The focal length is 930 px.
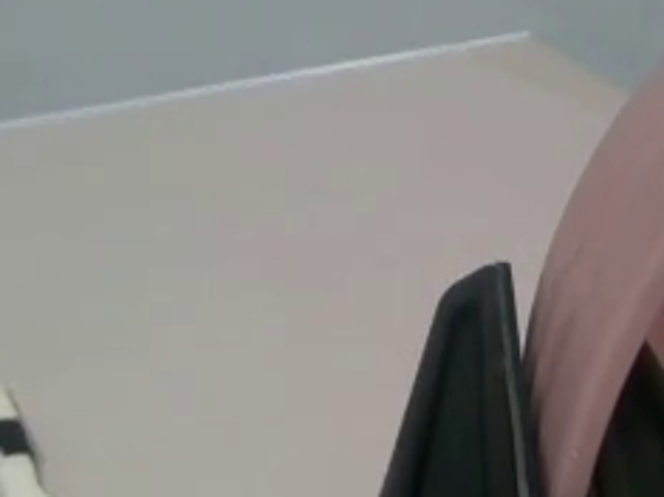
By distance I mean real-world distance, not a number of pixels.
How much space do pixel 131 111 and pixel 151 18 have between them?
0.08 meters

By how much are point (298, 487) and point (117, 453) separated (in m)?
0.09

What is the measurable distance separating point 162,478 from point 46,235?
24.1 cm

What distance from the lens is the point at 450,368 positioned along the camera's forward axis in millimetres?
97

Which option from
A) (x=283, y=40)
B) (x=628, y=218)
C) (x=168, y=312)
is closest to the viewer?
(x=628, y=218)

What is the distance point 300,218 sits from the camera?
68.7 centimetres

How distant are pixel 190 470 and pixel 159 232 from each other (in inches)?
9.11

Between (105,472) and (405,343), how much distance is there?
7.65 inches

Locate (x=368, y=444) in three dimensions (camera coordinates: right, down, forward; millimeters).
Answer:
(20, 104, 485)

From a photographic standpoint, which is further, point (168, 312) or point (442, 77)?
point (442, 77)

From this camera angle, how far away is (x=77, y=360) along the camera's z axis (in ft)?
1.74

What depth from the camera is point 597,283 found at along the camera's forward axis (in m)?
0.08

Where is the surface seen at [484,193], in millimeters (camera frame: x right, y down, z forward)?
(122, -43, 730)

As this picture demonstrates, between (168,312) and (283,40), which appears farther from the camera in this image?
(283,40)

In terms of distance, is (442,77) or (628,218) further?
(442,77)

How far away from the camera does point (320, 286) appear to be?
612 mm

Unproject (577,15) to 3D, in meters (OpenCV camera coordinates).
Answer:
(0.267, -0.252, 1.000)

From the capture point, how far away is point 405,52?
0.91m

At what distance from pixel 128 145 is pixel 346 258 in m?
0.22

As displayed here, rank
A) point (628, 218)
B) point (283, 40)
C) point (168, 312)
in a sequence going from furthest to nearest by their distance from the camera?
1. point (283, 40)
2. point (168, 312)
3. point (628, 218)

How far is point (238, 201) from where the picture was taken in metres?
0.70

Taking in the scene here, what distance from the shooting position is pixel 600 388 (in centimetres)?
7.7

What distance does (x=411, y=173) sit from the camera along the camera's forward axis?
760 millimetres
